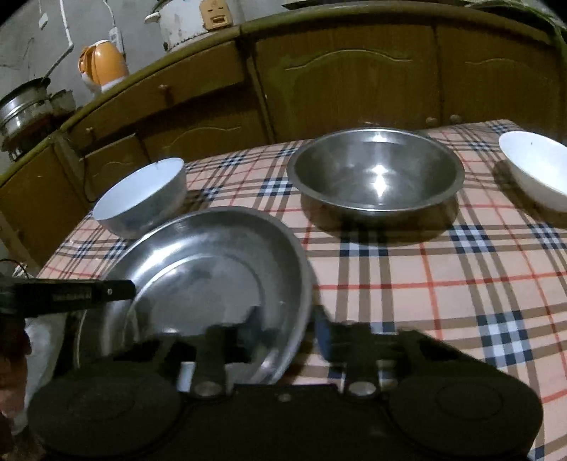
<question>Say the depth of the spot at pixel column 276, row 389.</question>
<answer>0.056 m</answer>
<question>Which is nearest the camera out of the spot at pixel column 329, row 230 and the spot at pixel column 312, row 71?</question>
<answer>the spot at pixel column 329, row 230</answer>
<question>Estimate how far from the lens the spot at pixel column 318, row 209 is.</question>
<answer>0.261 m</answer>
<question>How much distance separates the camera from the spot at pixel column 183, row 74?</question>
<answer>0.459 m</answer>
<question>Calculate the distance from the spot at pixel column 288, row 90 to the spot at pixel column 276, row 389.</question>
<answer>0.552 m</answer>
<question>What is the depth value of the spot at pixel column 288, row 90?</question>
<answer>0.475 m</answer>
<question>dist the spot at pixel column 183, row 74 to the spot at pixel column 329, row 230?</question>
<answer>0.507 m</answer>
